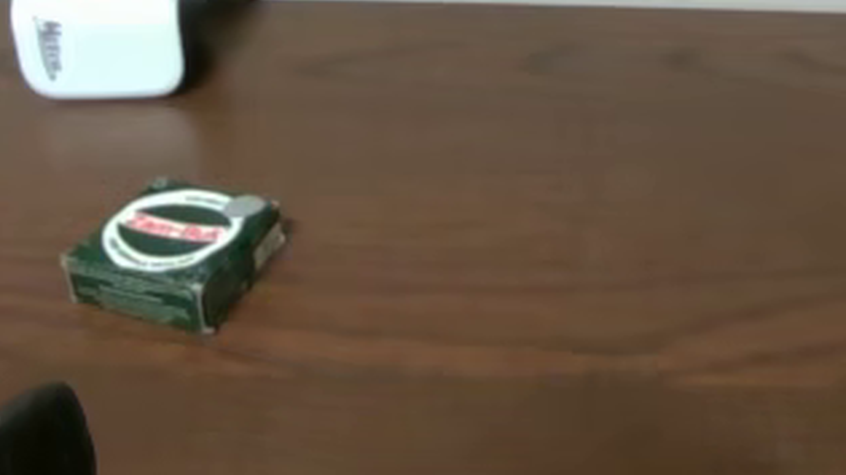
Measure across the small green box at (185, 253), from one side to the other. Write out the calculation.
True span ≈ 6.4 cm
Opposite edges: (97, 231), (258, 272)
Span in the image = √((258 - 97)² + (272 - 231)²) = 166 px
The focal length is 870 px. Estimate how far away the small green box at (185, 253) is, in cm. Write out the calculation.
Depth = focal length × true span / span in the image = 870 × 6.4 / 166 = 33.5 cm
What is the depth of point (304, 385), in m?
0.312
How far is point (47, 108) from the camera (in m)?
0.480
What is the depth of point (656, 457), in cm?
28.8
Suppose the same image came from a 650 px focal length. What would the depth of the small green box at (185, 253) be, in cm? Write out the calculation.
Depth = focal length × true span / span in the image = 650 × 6.4 / 166 = 25.1 cm
